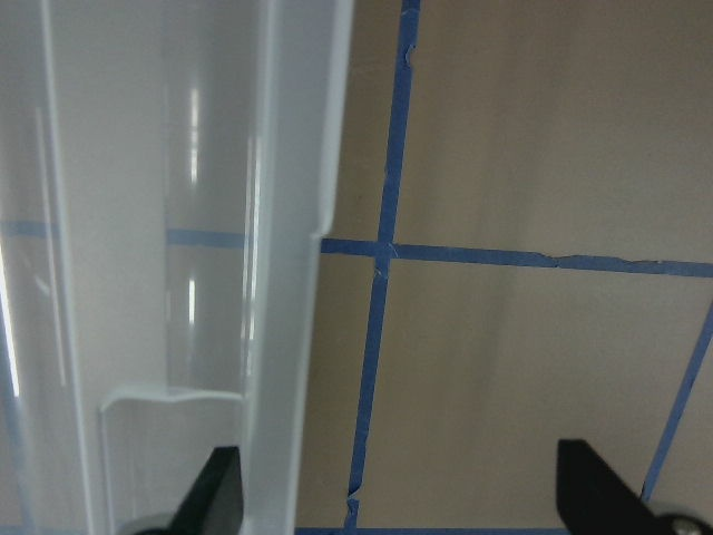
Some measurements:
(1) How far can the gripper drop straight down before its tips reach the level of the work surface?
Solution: I'd estimate 18.0cm.
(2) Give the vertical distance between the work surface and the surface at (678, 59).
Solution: It's 0.0cm up.
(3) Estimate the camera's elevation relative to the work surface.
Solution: It's 30.6cm up.
